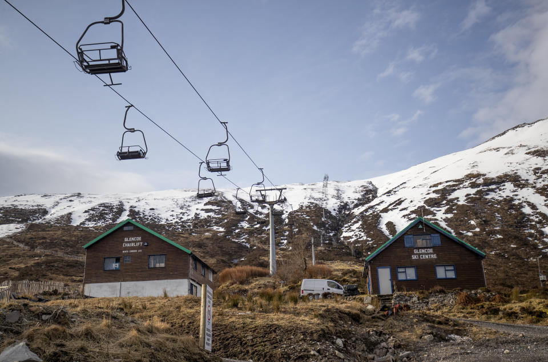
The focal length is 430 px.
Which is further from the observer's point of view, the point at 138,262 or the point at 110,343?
the point at 138,262

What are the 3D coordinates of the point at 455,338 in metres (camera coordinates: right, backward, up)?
(8.15, -19.48, -7.08)

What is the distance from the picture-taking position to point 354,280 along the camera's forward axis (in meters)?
50.6

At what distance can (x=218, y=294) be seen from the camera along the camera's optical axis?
2877 centimetres

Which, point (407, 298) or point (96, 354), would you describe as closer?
point (96, 354)

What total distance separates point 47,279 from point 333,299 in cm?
4576

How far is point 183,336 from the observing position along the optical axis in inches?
544

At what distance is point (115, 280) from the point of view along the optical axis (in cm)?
4247

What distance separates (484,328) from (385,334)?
5.91 m

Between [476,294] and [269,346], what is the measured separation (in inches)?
1007

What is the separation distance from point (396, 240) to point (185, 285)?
20963 millimetres

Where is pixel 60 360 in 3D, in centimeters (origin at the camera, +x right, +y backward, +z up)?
(-473, -962, -396)

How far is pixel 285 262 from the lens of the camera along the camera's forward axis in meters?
65.4

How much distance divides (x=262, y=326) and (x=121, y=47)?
1147cm

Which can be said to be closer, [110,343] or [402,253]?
[110,343]

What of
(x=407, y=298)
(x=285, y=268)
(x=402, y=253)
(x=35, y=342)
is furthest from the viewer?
(x=285, y=268)

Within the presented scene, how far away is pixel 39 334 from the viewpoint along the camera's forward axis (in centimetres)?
1049

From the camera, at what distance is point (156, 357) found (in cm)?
1094

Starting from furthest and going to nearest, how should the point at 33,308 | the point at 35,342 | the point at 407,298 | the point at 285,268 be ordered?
the point at 285,268 → the point at 407,298 → the point at 33,308 → the point at 35,342

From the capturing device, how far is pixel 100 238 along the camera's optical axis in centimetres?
4403

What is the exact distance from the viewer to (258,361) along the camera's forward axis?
1451 cm

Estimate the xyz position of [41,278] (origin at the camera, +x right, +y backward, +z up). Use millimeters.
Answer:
(-32573, -61000, -13662)

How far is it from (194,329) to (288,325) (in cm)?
382
